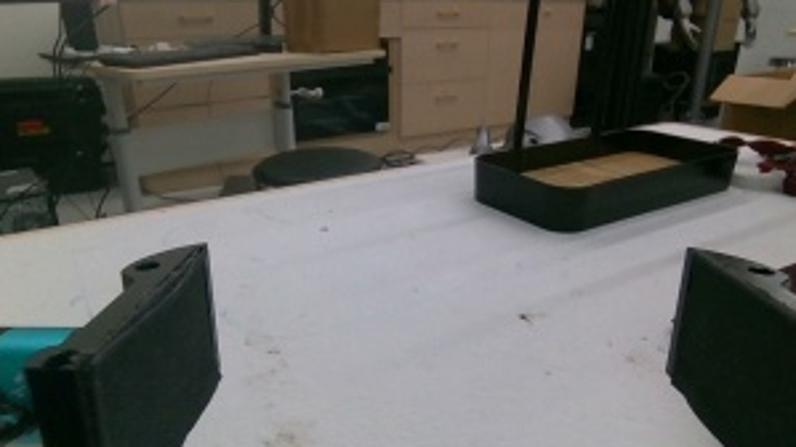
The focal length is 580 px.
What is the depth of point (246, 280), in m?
0.31
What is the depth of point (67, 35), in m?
1.55
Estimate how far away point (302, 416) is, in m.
0.21
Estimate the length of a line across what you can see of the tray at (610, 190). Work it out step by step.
Real size ≈ 20.0 cm
Edge pixels: (478, 201), (736, 157)
Size in the image = sqrt((736 - 478)^2 + (201 - 157)^2) = 262 px
